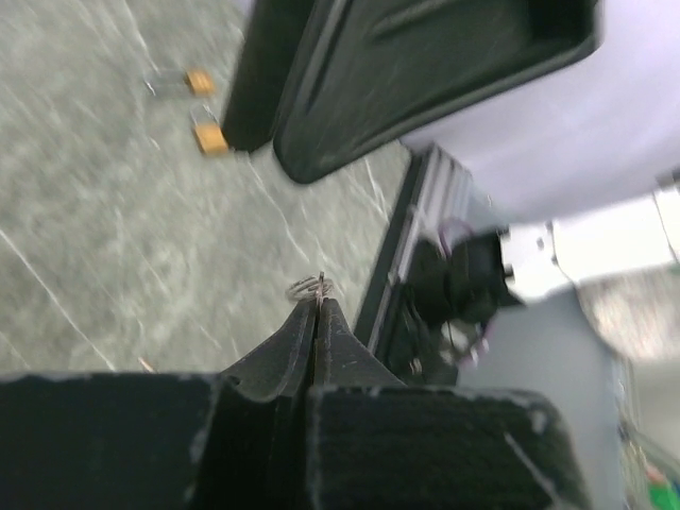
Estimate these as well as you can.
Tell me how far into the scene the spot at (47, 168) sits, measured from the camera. 0.353 m.
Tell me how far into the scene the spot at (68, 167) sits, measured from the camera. 0.363 m.
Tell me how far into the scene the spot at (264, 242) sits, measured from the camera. 0.446 m.
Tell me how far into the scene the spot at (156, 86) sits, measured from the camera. 0.440 m.
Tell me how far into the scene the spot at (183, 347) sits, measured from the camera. 0.362 m.
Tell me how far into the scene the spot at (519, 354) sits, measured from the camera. 0.617 m.
